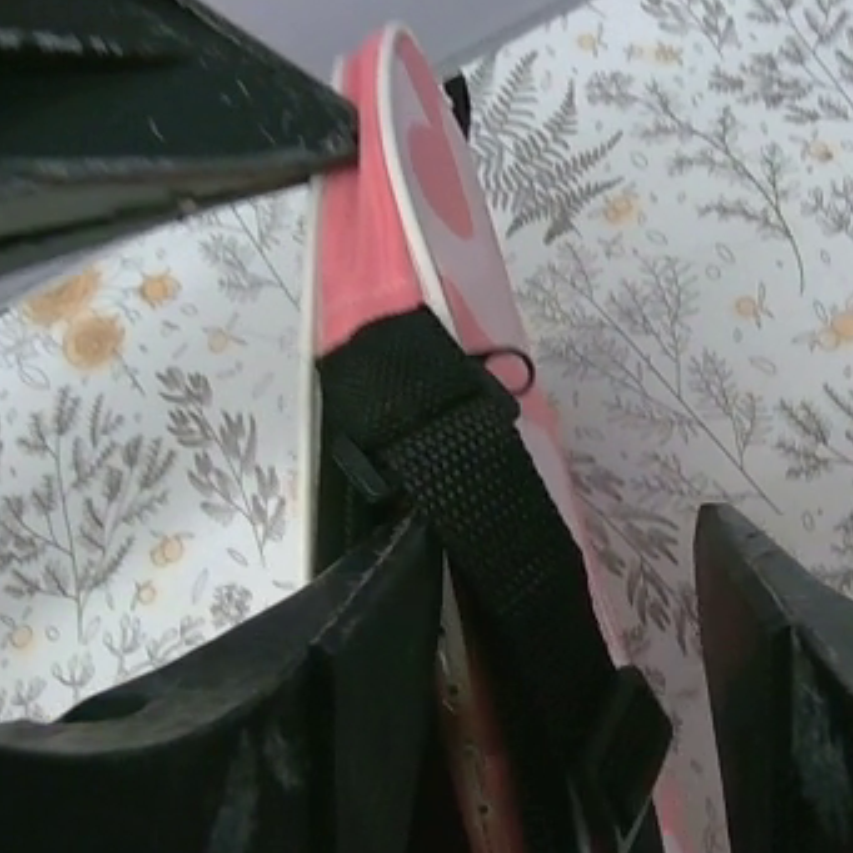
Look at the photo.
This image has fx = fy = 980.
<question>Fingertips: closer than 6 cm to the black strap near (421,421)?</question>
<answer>yes</answer>
